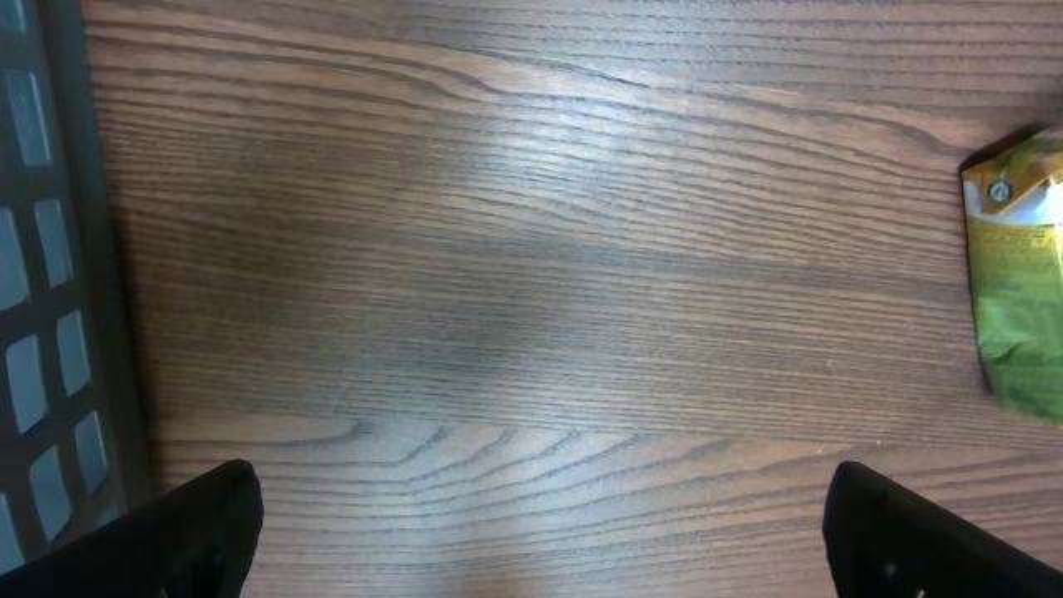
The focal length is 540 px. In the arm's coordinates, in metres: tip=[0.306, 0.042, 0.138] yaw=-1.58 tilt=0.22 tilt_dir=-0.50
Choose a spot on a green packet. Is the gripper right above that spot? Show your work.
Green packet: pixel (1014, 183)
Where the gripper would land: (497, 288)
Error right in the picture ~ 0.221 m
Error up in the picture ~ 0.048 m
Picture right, in the arm's axes = (cos(yaw), sin(yaw)) = (cos(-1.58), sin(-1.58)) = (-0.009, -1.000)
Picture up, in the arm's axes = (-sin(yaw), cos(yaw)) = (1.000, -0.009)
Move = error right * picture right + error up * picture up = 0.221 * (-0.009, -1.000) + 0.048 * (1.000, -0.009) = (0.046, -0.221) m
Goal = tip + move = (0.306, 0.042) + (0.046, -0.221) = (0.352, -0.179) m
Distance to move = sqrt(0.046**2 + (-0.221)**2) = 0.226 m
Lined up (within 0.02 m)? 0.226 >= 0.02, so no
